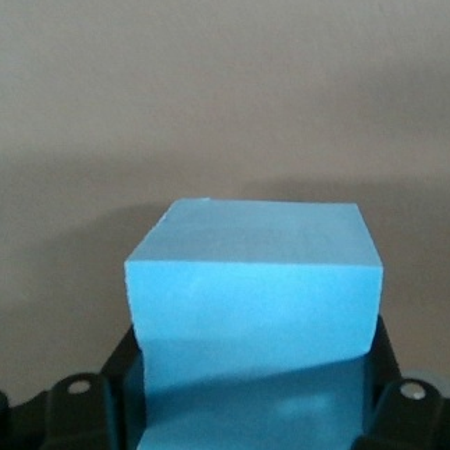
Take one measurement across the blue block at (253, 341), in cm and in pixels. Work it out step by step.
True size ≈ 5.6 cm
Opposite edges: (138, 341), (371, 341)
Size in the image = 371 − 138 = 233 px
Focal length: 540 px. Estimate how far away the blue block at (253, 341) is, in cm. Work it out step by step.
Depth = focal length × true size ÷ size in the image = 540 × 5.6 ÷ 233 = 13.0 cm
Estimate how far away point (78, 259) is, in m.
0.220
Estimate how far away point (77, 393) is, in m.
0.114
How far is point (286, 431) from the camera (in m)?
0.136
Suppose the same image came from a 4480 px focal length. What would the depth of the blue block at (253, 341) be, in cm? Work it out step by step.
Depth = focal length × true size ÷ size in the image = 4480 × 5.6 ÷ 233 = 107.7 cm
